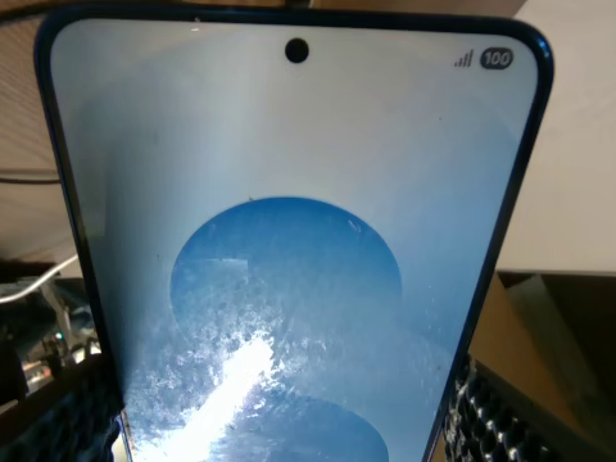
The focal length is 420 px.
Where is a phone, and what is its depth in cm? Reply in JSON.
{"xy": [294, 145], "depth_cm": 6.5}
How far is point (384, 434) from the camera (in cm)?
9.3
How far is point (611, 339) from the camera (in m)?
0.854
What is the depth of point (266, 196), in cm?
6.9
